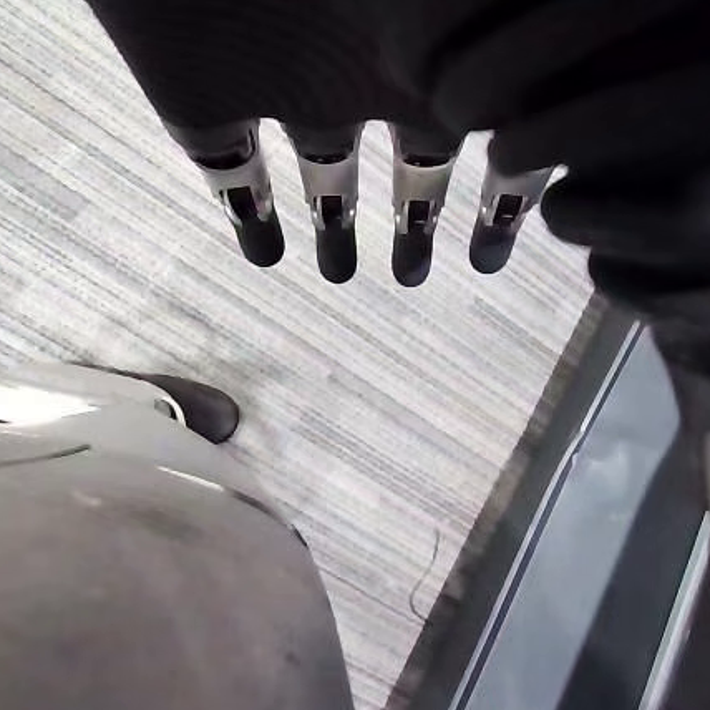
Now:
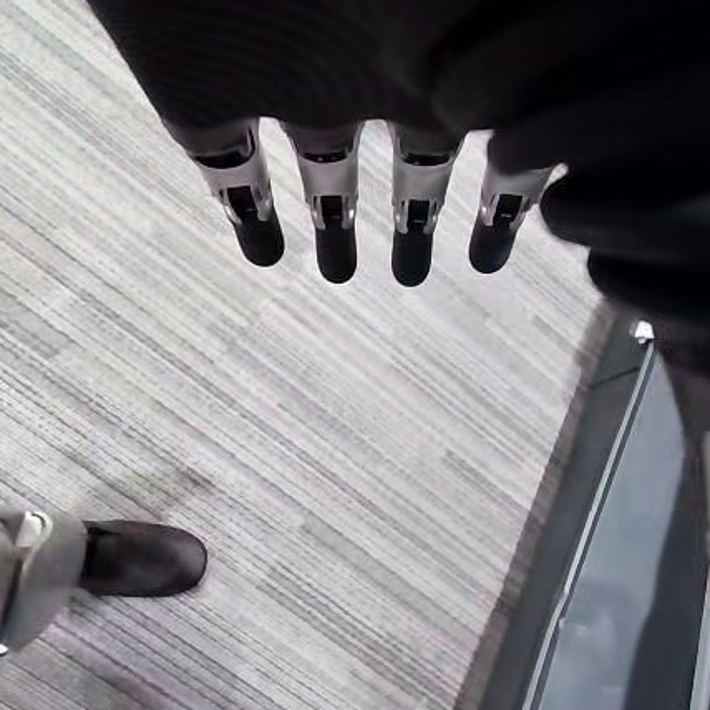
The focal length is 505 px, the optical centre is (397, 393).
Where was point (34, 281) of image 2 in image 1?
[39, 138]
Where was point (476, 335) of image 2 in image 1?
hidden
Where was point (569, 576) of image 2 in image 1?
[588, 415]
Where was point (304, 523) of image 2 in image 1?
[331, 373]
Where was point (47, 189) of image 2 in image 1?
[32, 30]
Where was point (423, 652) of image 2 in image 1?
[447, 482]
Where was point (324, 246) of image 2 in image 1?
on the gripper
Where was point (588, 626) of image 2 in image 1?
[602, 460]
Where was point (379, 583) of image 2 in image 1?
[404, 425]
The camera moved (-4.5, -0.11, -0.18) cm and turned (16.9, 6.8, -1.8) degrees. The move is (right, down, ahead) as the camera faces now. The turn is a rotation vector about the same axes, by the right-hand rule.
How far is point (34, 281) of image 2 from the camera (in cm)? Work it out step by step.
In image 1: (39, 138)
Lens distortion: small
With the camera's turn undone = (39, 138) rotated by (-16.9, -6.8, 1.8) degrees = (-9, 279)
Shift in x = -9 - 34 = -43 px
Pixels from centre = -9 - 397 = -406 px
Depth = (focal length × move right - pixels from centre × move ahead) / shift = (505 × (-4.5) - (-406) × (-0.18)) / (-43) = (-2272.5 - 73.08) / (-43) = -2345.58 / (-43) = 54.5 cm
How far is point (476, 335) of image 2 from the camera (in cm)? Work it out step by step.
In image 1: hidden, so can't triangulate
Depth ≈ 74.2 cm
